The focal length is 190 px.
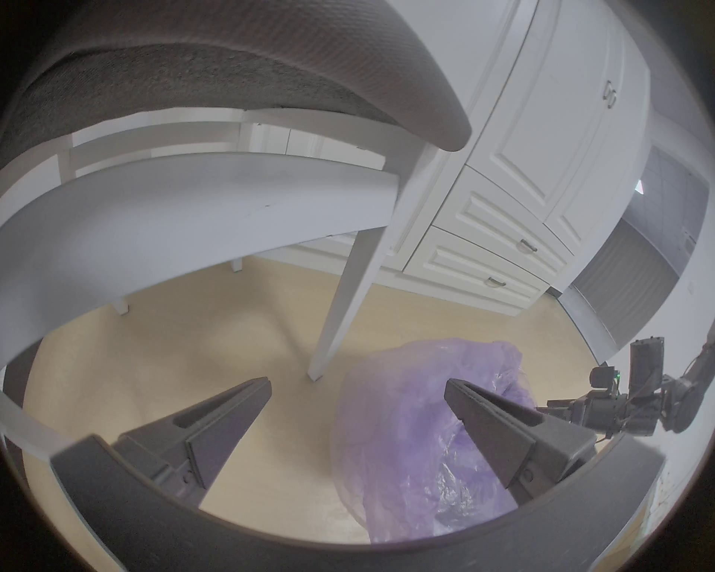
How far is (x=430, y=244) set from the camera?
1.780 feet

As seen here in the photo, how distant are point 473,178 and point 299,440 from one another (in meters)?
0.684

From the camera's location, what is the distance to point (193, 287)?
409 millimetres

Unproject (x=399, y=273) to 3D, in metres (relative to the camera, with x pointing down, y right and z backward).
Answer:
(-0.042, 0.145, -0.639)

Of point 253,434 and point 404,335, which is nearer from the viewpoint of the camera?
point 253,434

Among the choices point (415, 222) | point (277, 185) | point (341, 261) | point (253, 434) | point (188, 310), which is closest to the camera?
point (277, 185)

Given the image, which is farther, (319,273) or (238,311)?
(319,273)

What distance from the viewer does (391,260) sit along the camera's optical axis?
585 mm

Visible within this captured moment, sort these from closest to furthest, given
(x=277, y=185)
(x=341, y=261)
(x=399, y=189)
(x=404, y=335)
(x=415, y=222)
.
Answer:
(x=277, y=185) → (x=399, y=189) → (x=415, y=222) → (x=404, y=335) → (x=341, y=261)

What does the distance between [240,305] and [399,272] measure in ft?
1.588

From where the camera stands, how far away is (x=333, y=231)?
0.105 meters

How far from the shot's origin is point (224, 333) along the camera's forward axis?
366 mm

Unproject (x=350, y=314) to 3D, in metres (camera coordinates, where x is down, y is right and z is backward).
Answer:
(0.033, -0.007, -0.226)

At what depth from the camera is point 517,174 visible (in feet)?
1.251

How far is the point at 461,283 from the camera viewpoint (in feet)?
2.162

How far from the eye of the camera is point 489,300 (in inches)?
29.73

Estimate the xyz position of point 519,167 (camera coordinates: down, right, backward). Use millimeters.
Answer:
(-320, 437, -368)

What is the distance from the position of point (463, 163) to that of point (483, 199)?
12.2 cm

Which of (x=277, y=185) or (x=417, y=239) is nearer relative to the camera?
(x=277, y=185)

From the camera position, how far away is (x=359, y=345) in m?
0.470

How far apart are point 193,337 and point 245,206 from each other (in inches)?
17.09

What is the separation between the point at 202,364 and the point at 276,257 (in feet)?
1.213

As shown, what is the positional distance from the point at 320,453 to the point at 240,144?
64.6 cm
